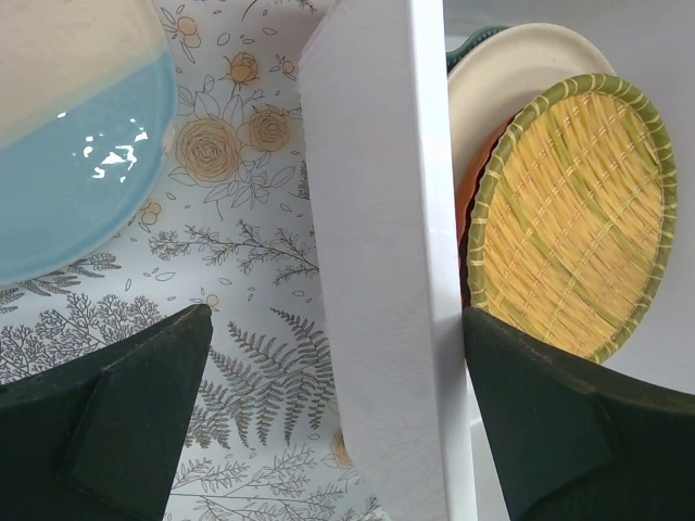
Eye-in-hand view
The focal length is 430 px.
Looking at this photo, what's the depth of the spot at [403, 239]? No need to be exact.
0.15 metres
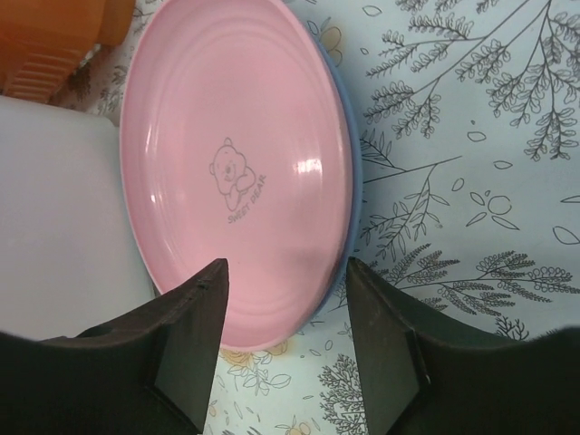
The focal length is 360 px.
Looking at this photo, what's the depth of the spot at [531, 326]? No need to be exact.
0.14 metres
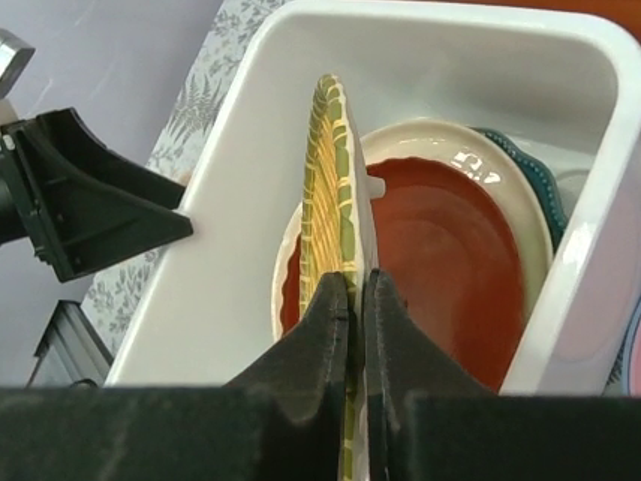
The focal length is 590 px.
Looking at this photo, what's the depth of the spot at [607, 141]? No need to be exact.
0.21 metres
